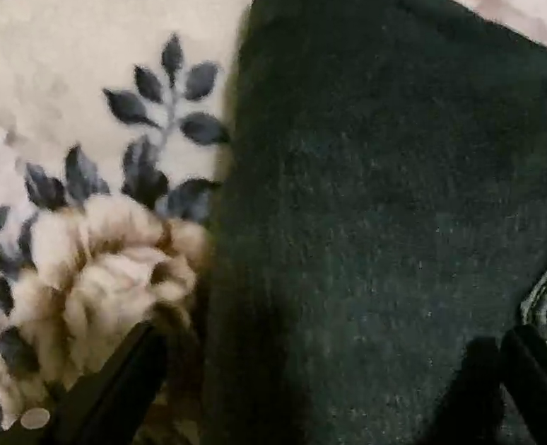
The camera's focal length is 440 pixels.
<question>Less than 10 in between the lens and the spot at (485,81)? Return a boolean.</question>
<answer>true</answer>
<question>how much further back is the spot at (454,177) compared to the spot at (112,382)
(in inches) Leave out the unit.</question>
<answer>1.2</answer>
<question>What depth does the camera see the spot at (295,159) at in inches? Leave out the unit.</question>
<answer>4.7</answer>
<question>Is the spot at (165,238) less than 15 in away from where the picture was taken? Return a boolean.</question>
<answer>true</answer>
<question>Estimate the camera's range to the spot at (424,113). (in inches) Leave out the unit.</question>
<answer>4.8</answer>
